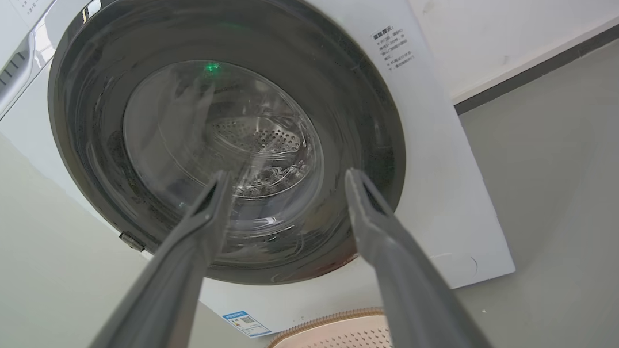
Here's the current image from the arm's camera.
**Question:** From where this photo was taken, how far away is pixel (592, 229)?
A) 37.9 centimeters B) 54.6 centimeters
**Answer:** B

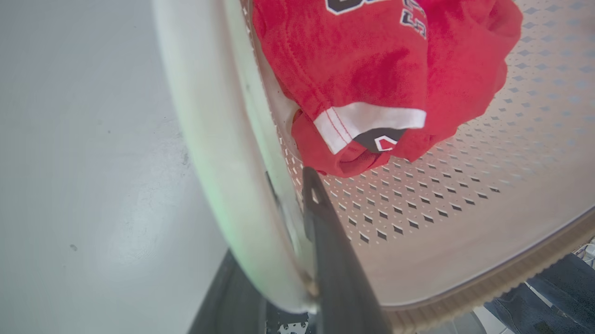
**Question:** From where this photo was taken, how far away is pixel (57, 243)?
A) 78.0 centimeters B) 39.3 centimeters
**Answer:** B

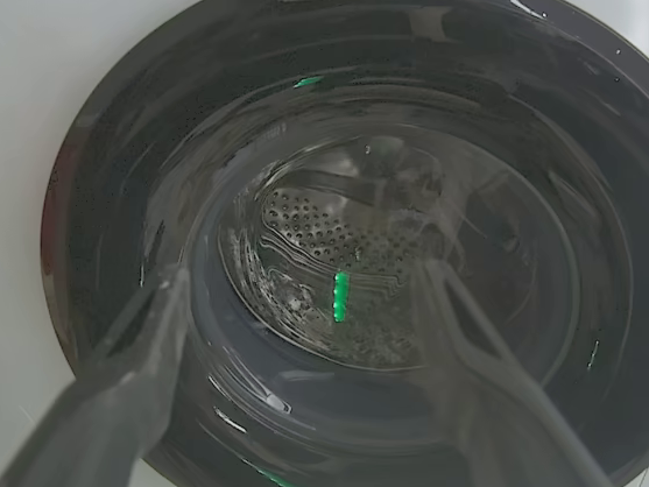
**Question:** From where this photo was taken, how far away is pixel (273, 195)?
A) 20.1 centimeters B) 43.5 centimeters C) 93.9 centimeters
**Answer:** B

